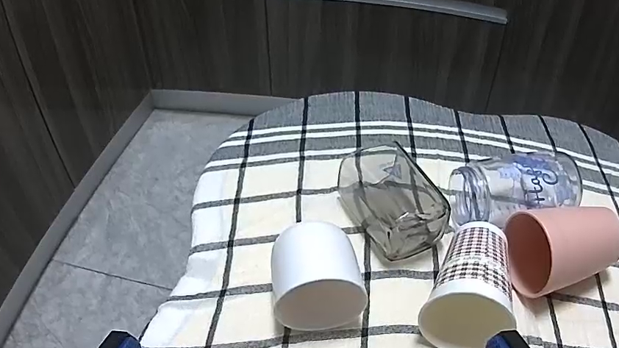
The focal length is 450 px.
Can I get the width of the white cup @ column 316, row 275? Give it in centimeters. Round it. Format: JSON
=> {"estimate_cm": 6}
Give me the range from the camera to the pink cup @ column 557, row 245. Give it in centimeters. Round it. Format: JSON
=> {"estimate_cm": 32}
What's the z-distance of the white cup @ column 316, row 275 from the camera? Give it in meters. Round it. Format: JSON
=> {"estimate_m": 0.30}
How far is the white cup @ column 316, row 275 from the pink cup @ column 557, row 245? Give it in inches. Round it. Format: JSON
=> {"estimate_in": 8}
